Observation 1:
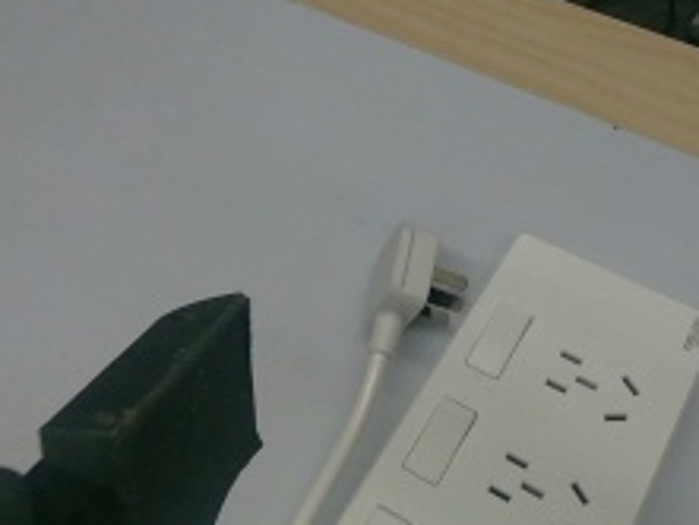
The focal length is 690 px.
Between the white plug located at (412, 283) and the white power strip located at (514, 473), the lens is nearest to the white power strip.
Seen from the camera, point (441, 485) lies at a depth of 22.5 centimeters.
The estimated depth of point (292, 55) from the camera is 38.3 centimeters.
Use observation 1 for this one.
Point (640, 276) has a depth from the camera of 28.2 centimeters.
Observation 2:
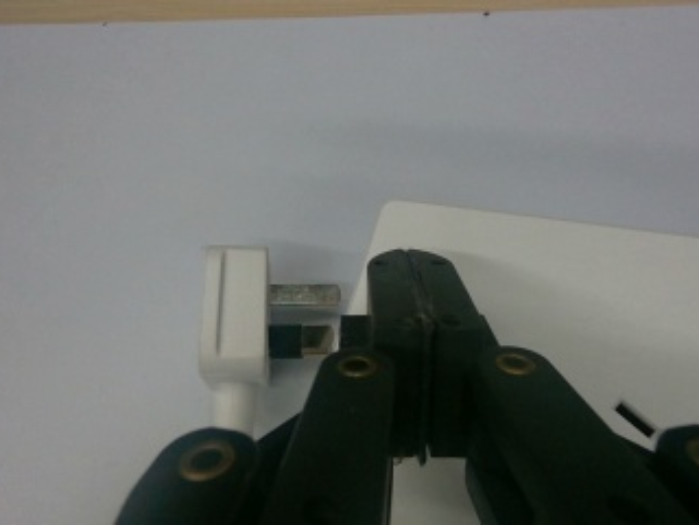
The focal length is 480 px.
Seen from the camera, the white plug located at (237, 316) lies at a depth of 11.8 centimeters.
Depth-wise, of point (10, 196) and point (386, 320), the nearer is point (386, 320).
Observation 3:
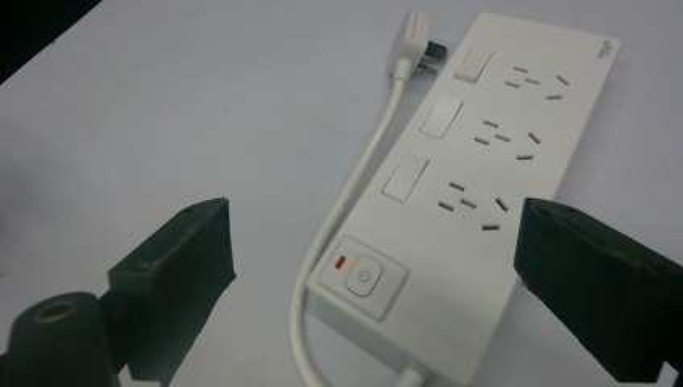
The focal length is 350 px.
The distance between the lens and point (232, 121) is 26.8 centimeters.
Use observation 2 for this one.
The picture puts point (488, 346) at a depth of 7.5 centimeters.
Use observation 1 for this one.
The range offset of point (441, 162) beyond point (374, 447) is 6.9 centimeters.
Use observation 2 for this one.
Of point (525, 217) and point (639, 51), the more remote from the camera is point (639, 51).
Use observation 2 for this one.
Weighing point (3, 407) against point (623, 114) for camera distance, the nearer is point (623, 114).
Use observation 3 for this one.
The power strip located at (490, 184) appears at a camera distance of 17.6 centimeters.
